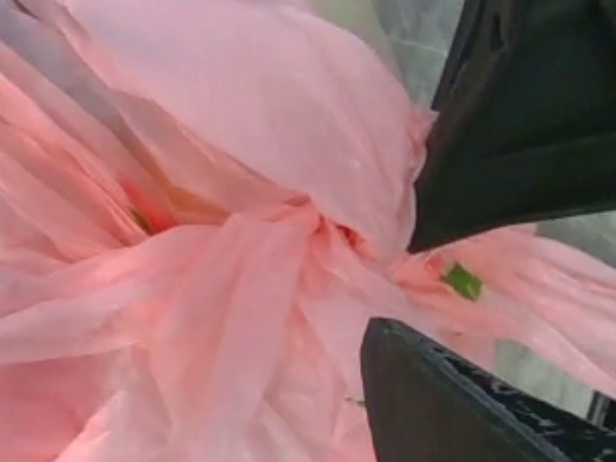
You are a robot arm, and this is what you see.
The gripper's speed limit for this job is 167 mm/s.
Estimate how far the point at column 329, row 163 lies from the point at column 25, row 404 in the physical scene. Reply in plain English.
11.2 cm or so.
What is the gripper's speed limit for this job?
167 mm/s
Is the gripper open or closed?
It is open.
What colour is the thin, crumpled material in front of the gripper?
The crumpled material is pink.
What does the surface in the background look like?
A grey, marble-like surface.
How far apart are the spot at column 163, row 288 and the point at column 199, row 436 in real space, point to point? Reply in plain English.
My estimate is 4.0 cm.
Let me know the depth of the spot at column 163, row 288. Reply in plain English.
23.2 cm from the camera.
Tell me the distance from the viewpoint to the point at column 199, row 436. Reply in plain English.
Around 22.4 cm.
